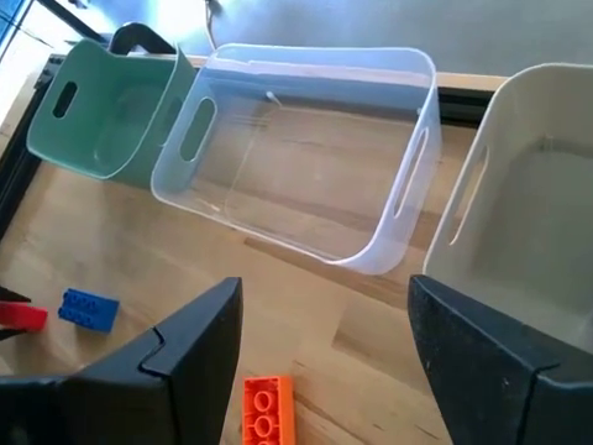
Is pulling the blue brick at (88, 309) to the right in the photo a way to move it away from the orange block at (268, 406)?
no
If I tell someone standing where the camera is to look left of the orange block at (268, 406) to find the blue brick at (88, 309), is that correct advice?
yes
